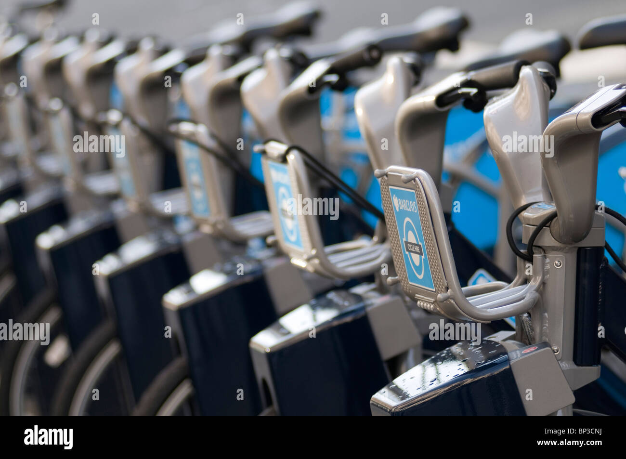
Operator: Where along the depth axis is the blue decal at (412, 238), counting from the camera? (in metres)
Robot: The depth is 2.096 m.
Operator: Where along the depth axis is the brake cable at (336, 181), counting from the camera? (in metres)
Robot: The depth is 2.532 m.
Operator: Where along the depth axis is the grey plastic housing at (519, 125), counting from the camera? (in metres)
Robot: The depth is 2.087 m.
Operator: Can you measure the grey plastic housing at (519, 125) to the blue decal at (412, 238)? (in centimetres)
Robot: Around 24.8 cm, point to point.
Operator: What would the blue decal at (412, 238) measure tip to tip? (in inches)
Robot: Looks like 6.5 in.
